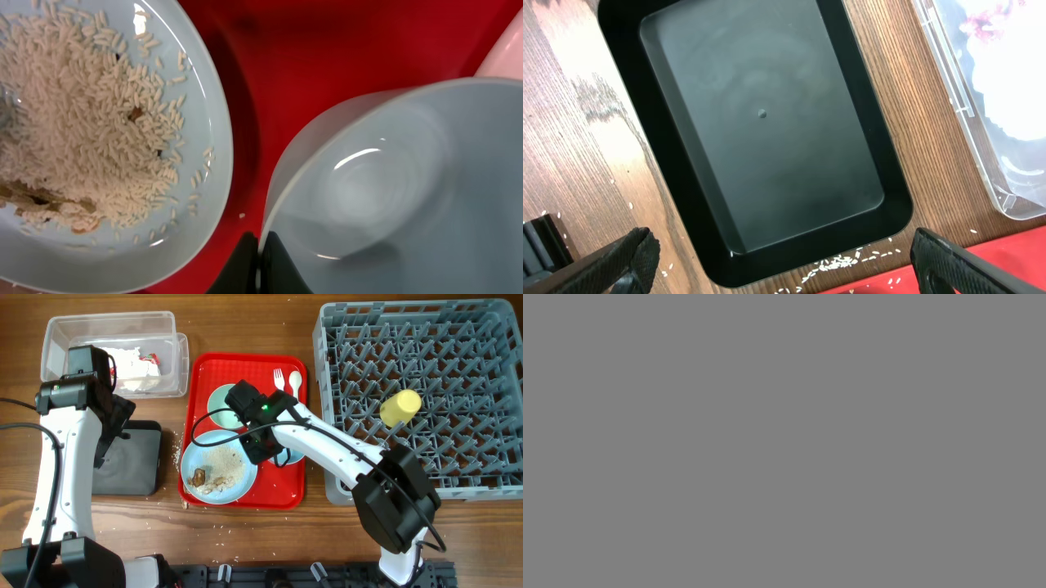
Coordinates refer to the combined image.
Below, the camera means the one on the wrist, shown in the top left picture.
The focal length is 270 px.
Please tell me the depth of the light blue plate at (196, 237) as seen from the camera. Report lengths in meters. Maybe 0.137 m.
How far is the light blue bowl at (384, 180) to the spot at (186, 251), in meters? Looks like 0.105 m.
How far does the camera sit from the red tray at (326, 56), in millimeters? Roughly 118 mm from the viewpoint.
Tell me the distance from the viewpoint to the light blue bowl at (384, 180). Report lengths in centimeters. That's 12.0 cm.
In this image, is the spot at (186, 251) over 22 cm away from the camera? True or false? False.
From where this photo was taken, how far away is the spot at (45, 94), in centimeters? Around 12.0 cm.
